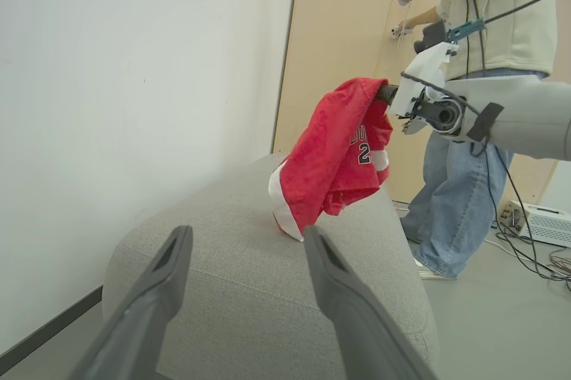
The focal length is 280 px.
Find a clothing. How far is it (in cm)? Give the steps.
Position in the image: (445, 223)
Edges: (418, 193), (493, 219)
Apparent span = √((493 − 418)² + (219 − 193)²) = 79 px
True span ≈ 27.6 cm
Distance = focal length × true span / apparent span = 280 × 27.6 / 79 = 97.8 cm
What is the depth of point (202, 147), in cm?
117.1
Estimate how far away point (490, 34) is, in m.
0.768
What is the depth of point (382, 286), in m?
0.393
